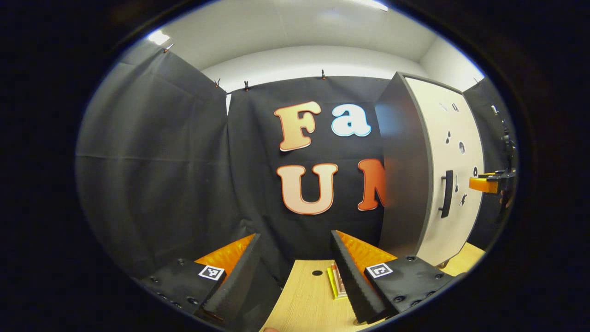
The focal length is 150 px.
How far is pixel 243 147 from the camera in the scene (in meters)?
0.883

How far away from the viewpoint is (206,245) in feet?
1.620

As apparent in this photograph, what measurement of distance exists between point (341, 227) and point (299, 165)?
464mm

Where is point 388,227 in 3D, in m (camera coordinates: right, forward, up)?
(0.411, 0.500, -0.295)

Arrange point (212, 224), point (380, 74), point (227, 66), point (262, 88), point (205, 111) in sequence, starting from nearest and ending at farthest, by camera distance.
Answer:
point (212, 224), point (205, 111), point (262, 88), point (380, 74), point (227, 66)

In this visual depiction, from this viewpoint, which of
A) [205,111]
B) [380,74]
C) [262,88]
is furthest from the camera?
[380,74]

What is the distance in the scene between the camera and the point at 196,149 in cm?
58.5

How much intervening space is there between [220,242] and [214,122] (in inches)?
29.53

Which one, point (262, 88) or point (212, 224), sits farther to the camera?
point (262, 88)

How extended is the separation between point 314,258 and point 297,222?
319 millimetres

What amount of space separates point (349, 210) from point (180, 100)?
1.073m

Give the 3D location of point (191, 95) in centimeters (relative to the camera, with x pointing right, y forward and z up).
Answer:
(-53.1, 53.8, 42.6)

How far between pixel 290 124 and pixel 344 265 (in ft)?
2.793

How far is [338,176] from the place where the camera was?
0.757 m

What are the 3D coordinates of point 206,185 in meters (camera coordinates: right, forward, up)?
(-0.421, 0.615, -0.096)

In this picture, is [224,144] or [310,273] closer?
[310,273]

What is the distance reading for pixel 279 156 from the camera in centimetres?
84.2

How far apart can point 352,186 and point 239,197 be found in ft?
2.123

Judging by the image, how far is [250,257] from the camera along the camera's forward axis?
0.096 metres

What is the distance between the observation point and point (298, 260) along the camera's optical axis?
2.469 feet

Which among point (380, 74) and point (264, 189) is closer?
point (264, 189)

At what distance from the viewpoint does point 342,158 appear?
756mm

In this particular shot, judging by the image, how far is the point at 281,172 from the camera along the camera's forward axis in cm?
83.0
